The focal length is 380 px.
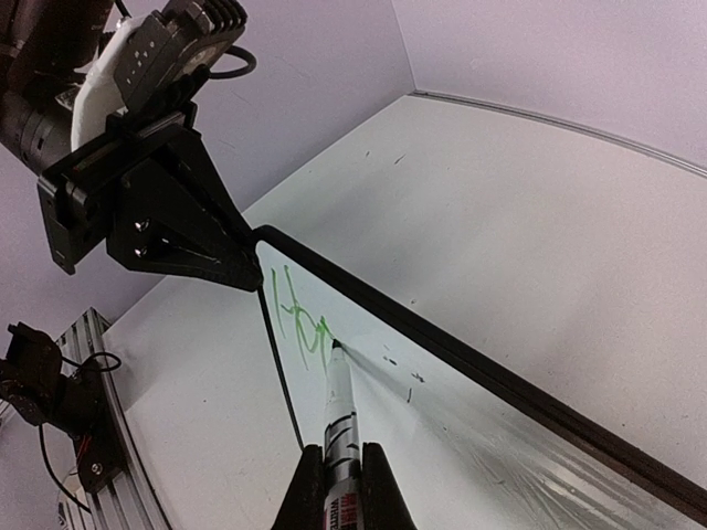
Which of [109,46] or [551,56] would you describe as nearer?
[109,46]

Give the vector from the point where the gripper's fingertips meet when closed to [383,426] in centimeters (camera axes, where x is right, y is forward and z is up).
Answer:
(1.3, 5.1, -1.4)

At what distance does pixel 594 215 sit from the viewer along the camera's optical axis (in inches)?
14.30

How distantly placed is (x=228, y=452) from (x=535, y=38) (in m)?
0.678

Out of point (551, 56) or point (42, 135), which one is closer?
point (42, 135)

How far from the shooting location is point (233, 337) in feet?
1.374

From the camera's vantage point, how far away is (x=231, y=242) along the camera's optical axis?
0.551ft

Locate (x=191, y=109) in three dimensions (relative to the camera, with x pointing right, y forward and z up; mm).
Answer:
(-85, 187, 87)

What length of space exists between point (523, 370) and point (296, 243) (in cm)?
24.0

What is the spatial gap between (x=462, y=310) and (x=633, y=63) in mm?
427

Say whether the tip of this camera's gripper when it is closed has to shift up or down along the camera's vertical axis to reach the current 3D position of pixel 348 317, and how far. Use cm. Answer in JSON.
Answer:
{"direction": "up", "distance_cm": 3.4}

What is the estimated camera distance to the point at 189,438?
1.125ft

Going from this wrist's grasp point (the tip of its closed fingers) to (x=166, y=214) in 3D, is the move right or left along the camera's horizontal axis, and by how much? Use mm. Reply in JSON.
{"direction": "left", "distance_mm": 80}

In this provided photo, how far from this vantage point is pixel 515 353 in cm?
30.0

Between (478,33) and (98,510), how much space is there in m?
0.856

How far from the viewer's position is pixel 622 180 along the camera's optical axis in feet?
1.249

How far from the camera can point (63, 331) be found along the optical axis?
0.493 meters

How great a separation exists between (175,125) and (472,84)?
2.020ft

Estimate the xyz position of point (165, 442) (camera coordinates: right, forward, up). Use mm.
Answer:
(-193, 347, -188)

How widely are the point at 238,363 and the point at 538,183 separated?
413 mm

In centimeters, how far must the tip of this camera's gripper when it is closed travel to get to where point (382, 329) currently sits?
3.9

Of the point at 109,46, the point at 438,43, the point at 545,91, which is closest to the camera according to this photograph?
the point at 109,46

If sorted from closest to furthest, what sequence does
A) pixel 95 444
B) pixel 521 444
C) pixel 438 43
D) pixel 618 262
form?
pixel 521 444
pixel 618 262
pixel 95 444
pixel 438 43

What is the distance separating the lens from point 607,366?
0.851 ft

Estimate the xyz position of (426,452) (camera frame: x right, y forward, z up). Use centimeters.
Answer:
(3.0, 12.6, -6.8)

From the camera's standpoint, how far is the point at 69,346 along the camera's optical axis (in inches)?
18.64

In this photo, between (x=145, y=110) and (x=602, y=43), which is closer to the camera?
(x=145, y=110)
